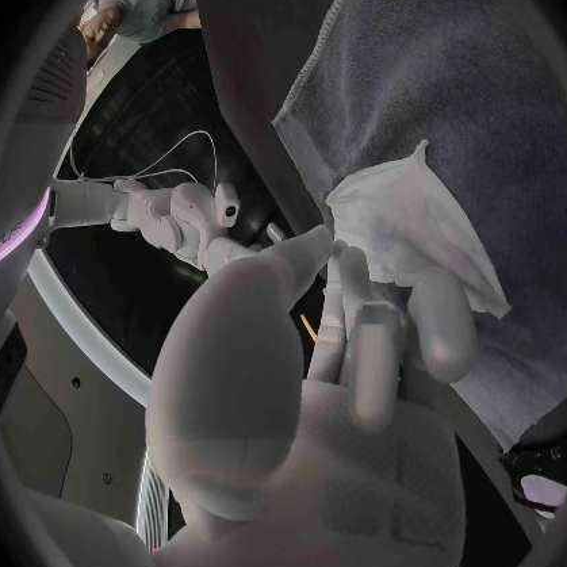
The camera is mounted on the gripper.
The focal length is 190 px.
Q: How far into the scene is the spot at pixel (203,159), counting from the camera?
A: 947 millimetres
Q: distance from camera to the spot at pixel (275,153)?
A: 301 millimetres
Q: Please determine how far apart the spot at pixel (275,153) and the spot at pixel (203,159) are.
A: 890 millimetres
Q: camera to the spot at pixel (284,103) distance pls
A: 157 millimetres
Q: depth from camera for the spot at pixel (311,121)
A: 140 millimetres
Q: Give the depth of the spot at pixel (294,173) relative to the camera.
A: 282 millimetres
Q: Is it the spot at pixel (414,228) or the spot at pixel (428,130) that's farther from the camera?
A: the spot at pixel (414,228)
